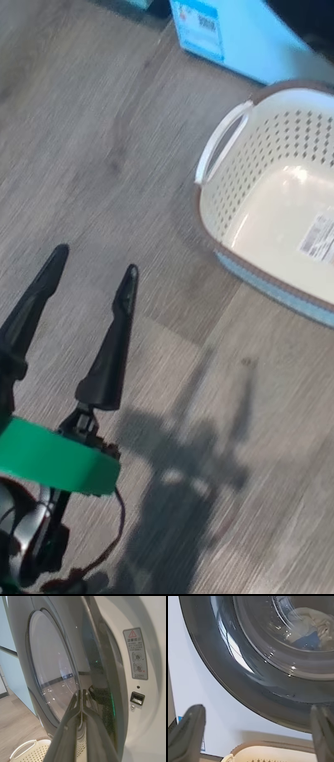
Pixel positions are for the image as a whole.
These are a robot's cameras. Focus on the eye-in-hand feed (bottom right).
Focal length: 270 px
Query: dist the surface at (320, 660) to the clothes at (318, 628)? In cm, please. Round it. Use a full sentence.
Result: The real-world distance between the surface at (320, 660) and the clothes at (318, 628) is approximately 6 centimetres.
Query: Any idea how far the surface at (169, 654) is from the surface at (186, 682)? In cm, please. Round it. Use a full sentence.
Result: As the crow flies, the surface at (169, 654) to the surface at (186, 682) is 7 centimetres.
Query: Now find how far the surface at (245, 695) is from the surface at (283, 679). In cm, please. Round it. Use a full sentence.
Result: The 3D distance between the surface at (283, 679) and the surface at (245, 695) comes to 8 centimetres.
Query: How far off is the clothes at (318, 628) from whoever took this picture? In cm, please. Round it. Use a full sentence.
Result: The camera's distance to the clothes at (318, 628) comes out to 49 centimetres.
Query: Estimate depth: the surface at (186, 682). In cm, please. Round it. Use a full sentence.
Result: In this image, the depth of the surface at (186, 682) is roughly 61 centimetres.
